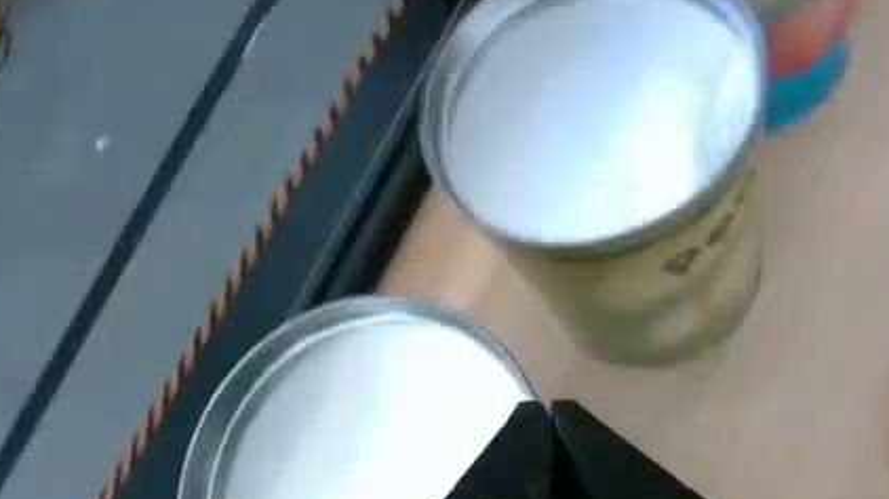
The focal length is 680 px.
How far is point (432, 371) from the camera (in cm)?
12.7
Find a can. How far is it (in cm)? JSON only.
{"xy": [593, 112], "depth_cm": 13.2}
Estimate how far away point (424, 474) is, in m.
0.12
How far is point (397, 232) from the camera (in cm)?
29.1
